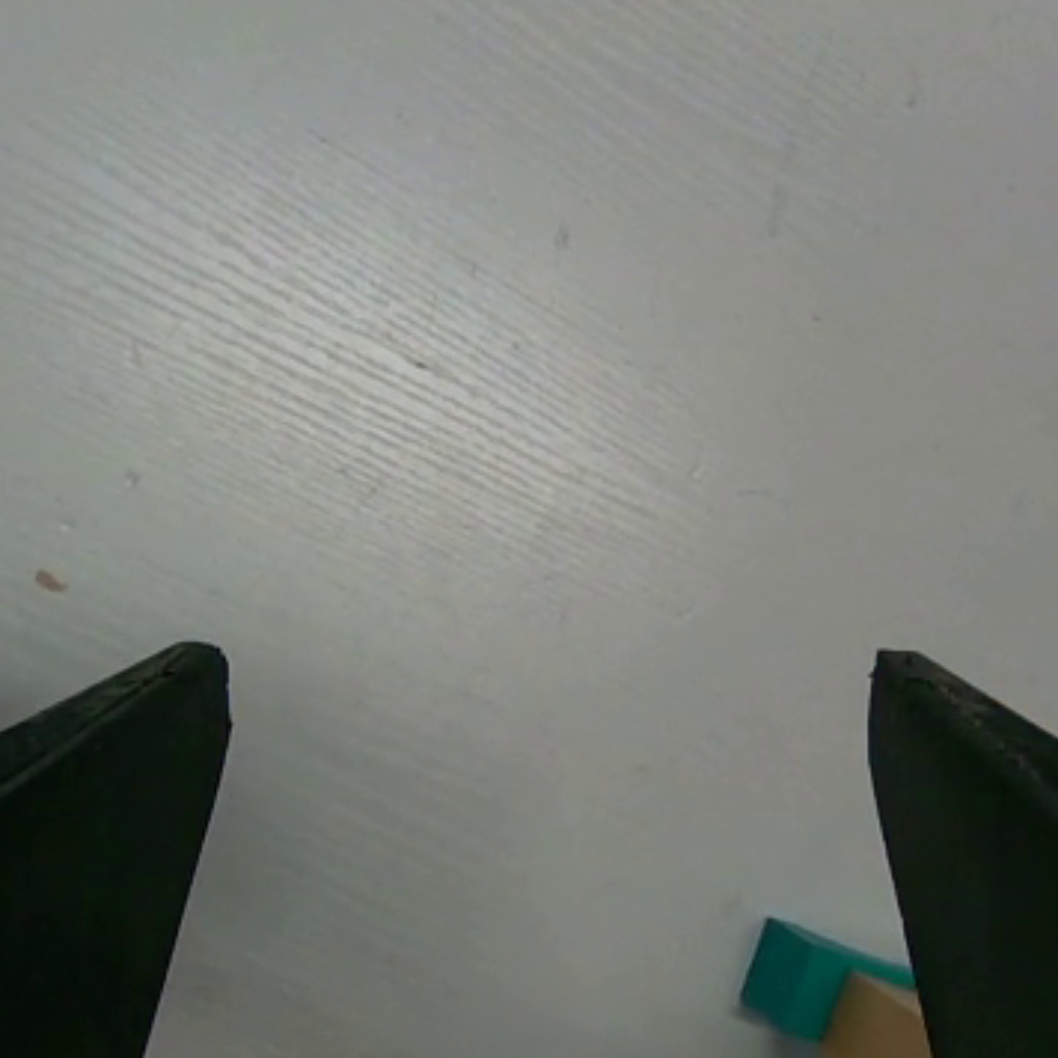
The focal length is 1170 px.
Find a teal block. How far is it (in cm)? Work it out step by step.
Position in the image: (800, 970)
Endpoints: (807, 1038), (842, 946)
Span in the image = √((842 − 807)² + (1038 − 946)²) = 98 px
Real span ≈ 2.6 cm
Depth = focal length × real span / span in the image = 1170 × 2.6 / 98 = 31.0 cm
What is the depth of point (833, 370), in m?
0.339
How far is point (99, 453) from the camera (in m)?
0.269
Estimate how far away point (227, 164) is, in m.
0.278
